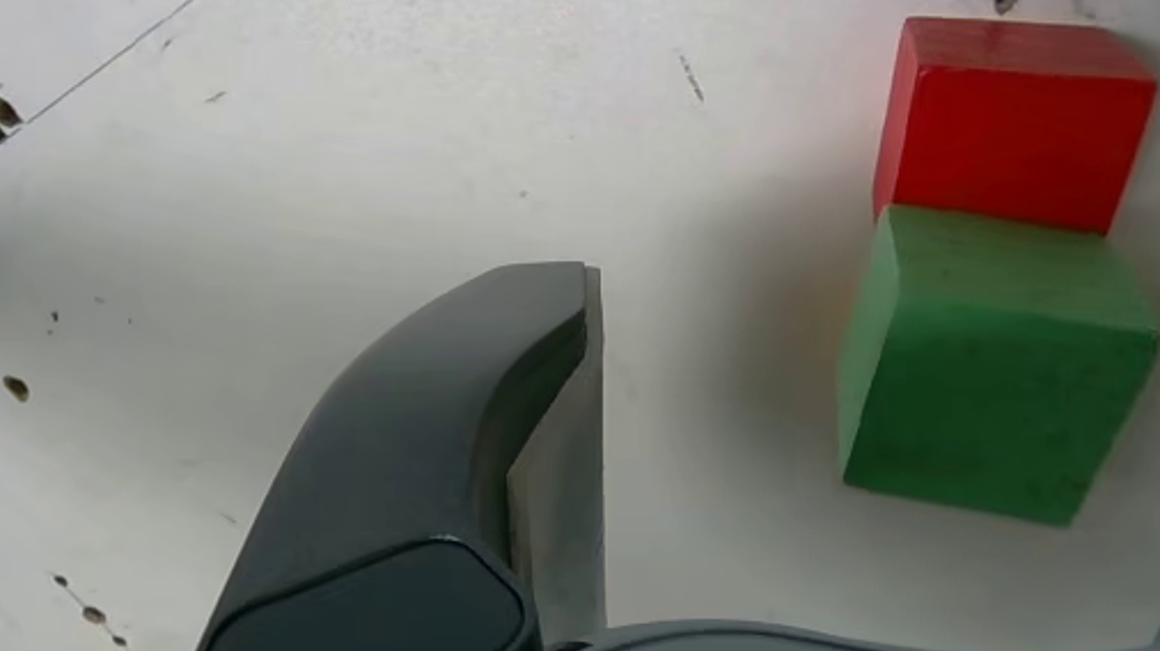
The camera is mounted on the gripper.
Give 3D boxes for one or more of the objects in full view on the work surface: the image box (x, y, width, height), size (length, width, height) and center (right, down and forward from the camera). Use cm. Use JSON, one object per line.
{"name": "red cube", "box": [873, 18, 285, 216], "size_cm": [4.0, 3.0, 4.4], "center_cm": [8.0, -4.2, 17.8]}

